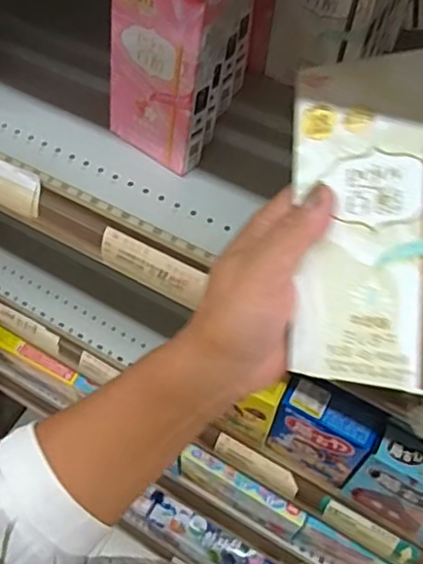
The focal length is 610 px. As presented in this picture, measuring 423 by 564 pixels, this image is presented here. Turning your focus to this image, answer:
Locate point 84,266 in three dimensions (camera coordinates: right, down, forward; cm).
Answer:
(-20.1, -2.5, 92.9)

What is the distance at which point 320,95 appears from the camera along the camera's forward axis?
321mm

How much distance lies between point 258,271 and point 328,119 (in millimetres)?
88

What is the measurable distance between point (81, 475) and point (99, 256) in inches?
8.24

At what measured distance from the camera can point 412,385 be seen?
0.307 meters

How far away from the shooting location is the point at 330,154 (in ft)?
1.055

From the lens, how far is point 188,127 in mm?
465

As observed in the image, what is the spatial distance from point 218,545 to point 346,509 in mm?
506

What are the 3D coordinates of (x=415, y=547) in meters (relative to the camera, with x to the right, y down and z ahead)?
(0.201, 0.266, 0.652)

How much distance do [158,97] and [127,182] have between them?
7.6cm

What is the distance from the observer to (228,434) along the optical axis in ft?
2.297

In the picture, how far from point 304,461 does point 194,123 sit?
0.384 meters

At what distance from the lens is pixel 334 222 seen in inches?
12.69

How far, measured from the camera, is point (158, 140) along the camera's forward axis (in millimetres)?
489

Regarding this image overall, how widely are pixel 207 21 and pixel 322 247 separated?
0.182 meters

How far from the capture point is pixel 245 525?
3.150 feet

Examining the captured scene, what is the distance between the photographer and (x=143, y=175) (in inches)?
20.05

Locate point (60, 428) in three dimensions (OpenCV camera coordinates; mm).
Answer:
(-87, 83, 345)
